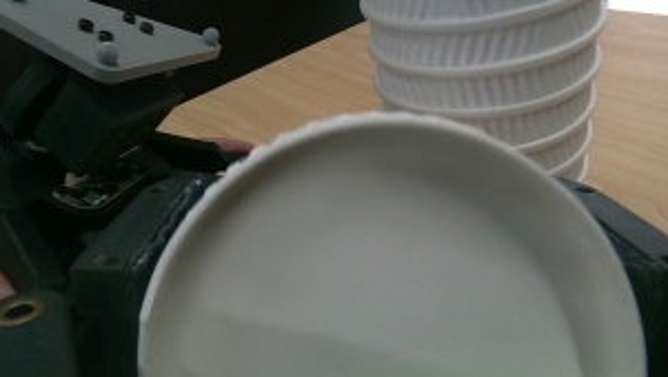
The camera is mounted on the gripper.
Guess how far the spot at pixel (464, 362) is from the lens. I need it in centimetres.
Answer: 7.1
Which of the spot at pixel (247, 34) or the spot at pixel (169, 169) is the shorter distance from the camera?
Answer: spot at pixel (169, 169)
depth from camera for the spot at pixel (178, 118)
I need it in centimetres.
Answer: 50.4
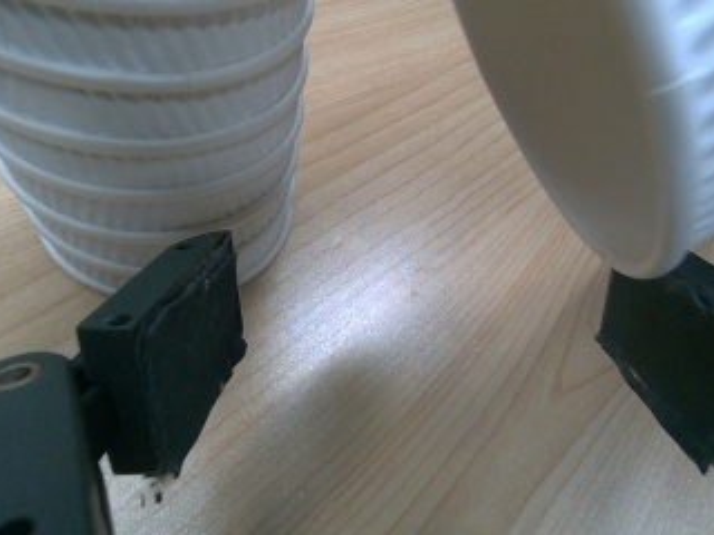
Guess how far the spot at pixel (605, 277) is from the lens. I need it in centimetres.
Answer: 18.2
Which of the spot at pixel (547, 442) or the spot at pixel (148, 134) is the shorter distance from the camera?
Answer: spot at pixel (148, 134)
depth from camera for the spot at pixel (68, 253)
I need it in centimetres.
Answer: 13.2
